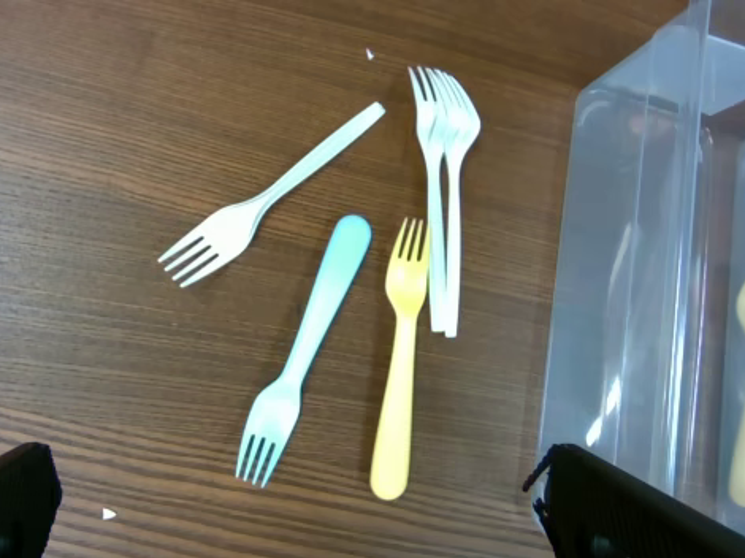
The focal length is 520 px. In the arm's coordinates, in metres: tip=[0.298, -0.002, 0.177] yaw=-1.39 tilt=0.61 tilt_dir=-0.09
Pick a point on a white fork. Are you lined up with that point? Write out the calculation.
White fork: pixel (216, 240)
Where the gripper would land if lowered vertically: (236, 391)
Gap right in the picture ≈ -0.013 m
Gap up in the picture ≈ 0.083 m
Picture right, in the arm's axes = (cos(yaw), sin(yaw)) = (cos(-1.39), sin(-1.39)) = (0.180, -0.984)
Picture up, in the arm's axes = (-sin(yaw), cos(yaw)) = (0.984, 0.180)
Move = gap right × picture right + gap up × picture up = -0.013 × (0.180, -0.984) + 0.083 × (0.984, 0.180) = (0.079, 0.028) m
Target = tip + move = (0.298, -0.002) + (0.079, 0.028) = (0.377, 0.026) m
Distance to move = √(0.079² + 0.028²) = 0.084 m
Lined up (within 0.02 m)? 0.084 ≥ 0.02, so no
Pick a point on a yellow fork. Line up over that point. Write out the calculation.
Yellow fork: pixel (409, 260)
Where the gripper would land if lowered vertically: (236, 391)
Gap right in the picture ≈ 0.100 m
Gap up in the picture ≈ 0.077 m
Picture right, in the arm's axes = (cos(yaw), sin(yaw)) = (cos(-1.39), sin(-1.39)) = (0.180, -0.984)
Picture up, in the arm's axes = (-sin(yaw), cos(yaw)) = (0.984, 0.180)
Move = gap right × picture right + gap up × picture up = 0.100 × (0.180, -0.984) + 0.077 × (0.984, 0.180) = (0.094, -0.085) m
Target = tip + move = (0.298, -0.002) + (0.094, -0.085) = (0.392, -0.087) m
Distance to move = √(0.094² + (-0.085)²) = 0.127 m
Lined up already (within 0.02 m)? 0.127 ≥ 0.02, so no
